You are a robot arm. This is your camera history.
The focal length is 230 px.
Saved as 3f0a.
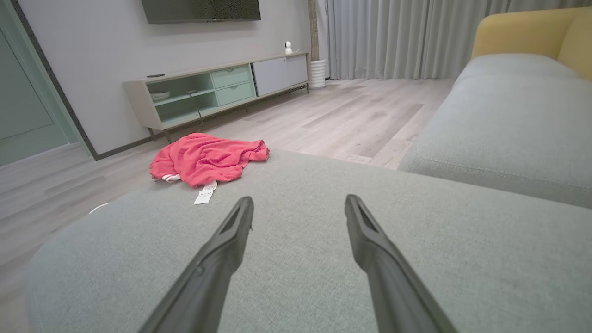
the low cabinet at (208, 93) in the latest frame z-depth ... 201.0cm
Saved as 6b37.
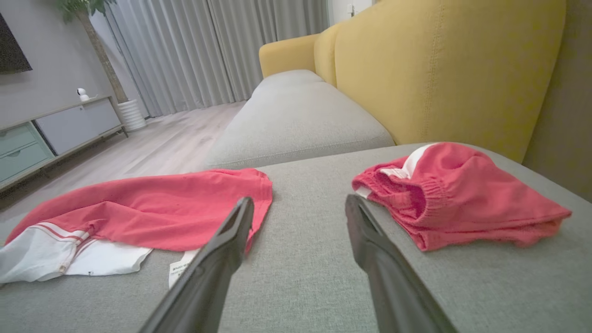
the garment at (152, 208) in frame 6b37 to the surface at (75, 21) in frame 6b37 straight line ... 377.6cm
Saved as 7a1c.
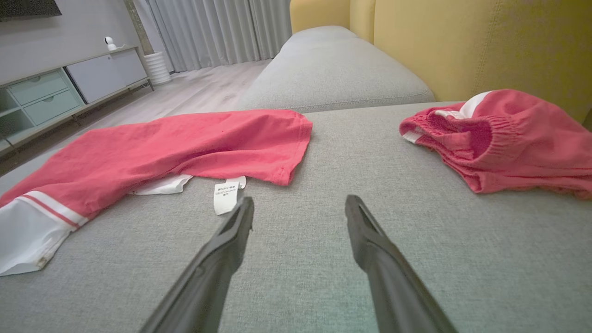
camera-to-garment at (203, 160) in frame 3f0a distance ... 45.0cm
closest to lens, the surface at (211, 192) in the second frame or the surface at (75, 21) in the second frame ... the surface at (211, 192) in the second frame
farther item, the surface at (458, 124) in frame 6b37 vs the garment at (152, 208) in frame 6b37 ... the surface at (458, 124) in frame 6b37
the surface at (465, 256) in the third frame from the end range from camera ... 21.1cm
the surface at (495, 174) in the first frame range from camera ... 42.2cm
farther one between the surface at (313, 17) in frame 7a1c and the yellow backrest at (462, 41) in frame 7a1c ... the surface at (313, 17) in frame 7a1c
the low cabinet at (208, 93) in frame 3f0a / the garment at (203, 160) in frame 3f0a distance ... 183.5cm
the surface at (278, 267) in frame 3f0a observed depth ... 23.4cm
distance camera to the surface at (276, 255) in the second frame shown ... 23.4cm
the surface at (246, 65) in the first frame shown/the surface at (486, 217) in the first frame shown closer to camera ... the surface at (486, 217) in the first frame shown
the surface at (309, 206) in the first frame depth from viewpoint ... 31.2cm
